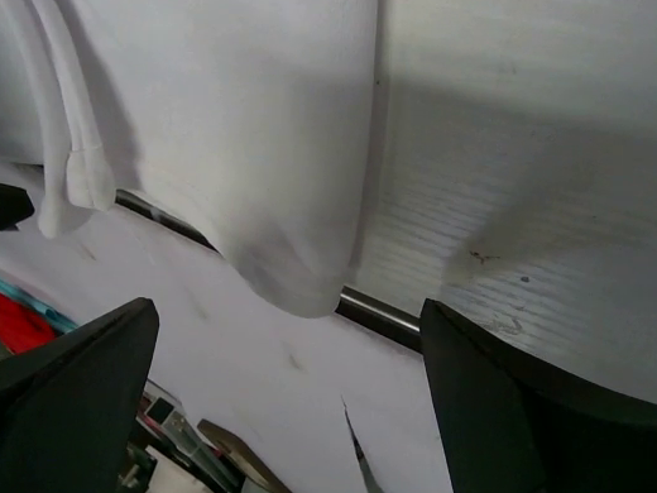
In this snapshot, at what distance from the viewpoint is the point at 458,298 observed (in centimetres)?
14.7

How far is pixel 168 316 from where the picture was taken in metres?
0.336

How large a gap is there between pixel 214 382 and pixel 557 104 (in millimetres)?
384

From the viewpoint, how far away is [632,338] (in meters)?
0.122

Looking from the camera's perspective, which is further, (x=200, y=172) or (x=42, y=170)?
(x=42, y=170)

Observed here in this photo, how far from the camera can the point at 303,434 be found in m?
0.384

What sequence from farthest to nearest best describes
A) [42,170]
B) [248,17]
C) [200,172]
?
[42,170] > [200,172] > [248,17]

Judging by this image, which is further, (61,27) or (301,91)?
(61,27)

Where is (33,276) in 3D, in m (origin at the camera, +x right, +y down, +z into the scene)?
(-0.326, 0.033, 0.530)

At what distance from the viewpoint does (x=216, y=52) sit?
0.125 meters

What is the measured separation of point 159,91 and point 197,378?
0.348 metres

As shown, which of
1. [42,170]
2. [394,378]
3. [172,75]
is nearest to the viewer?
[172,75]

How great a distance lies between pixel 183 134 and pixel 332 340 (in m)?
0.106

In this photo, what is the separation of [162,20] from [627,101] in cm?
10.8

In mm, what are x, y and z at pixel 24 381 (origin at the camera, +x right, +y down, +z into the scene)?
(-51, 23, 80)

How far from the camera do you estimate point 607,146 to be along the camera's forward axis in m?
0.090

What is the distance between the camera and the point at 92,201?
178mm

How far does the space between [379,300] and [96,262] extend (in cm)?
24.1

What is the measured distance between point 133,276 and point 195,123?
0.620 feet

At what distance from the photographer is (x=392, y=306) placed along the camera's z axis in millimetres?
170

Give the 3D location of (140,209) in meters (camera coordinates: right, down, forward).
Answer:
(-0.086, -0.017, 0.224)

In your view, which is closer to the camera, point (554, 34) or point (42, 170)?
point (554, 34)

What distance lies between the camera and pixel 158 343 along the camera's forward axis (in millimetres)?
423
